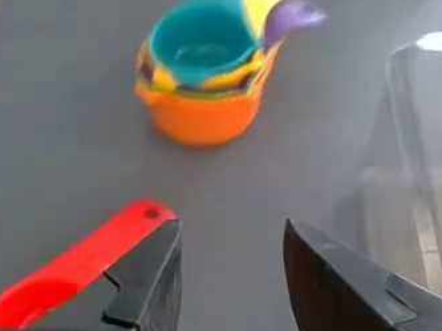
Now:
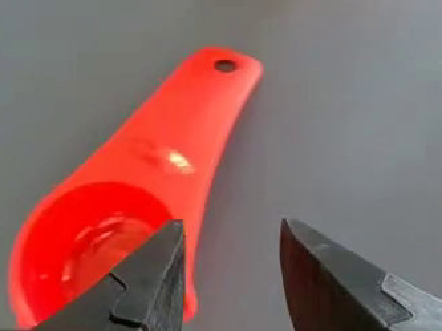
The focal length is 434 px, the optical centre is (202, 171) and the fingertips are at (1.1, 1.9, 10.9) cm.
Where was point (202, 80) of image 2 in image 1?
[134, 221]
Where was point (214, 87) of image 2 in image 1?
[141, 226]
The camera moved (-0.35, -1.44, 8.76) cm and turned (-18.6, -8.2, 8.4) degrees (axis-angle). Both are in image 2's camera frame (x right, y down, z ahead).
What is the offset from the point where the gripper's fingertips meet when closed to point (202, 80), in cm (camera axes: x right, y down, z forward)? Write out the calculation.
In image 1: (134, 221)
Lens distortion: small
Corrected for the turn = (134, 221) rotated by (18.6, 8.2, -8.4) degrees = (194, 84)
Shift in x = 194 − 202 = -8 px, too small to triangulate
Estimated depth ≈ 17.1 cm
Right of the camera = (x − centre x) × depth ÷ focal length = (202 − 202) × 17.1 ÷ 434 = 0.0 cm
Down from the camera = (y − centre y) × depth ÷ focal length = (80 − 171) × 17.1 ÷ 434 = -3.6 cm
From the fingertips = (right, down, depth) − fingertips = (0.0, -3.6, 17.1) − (1.1, 1.9, 10.9) = (-1.1, -5.5, 6.2) cm
Between the fingers? no
